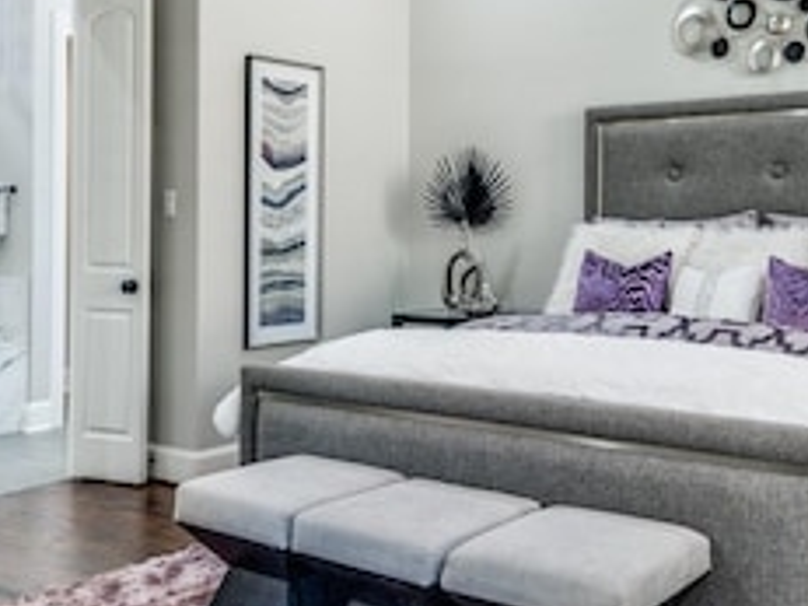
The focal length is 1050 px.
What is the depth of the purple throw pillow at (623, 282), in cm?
417.2
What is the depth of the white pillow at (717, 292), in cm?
387.7
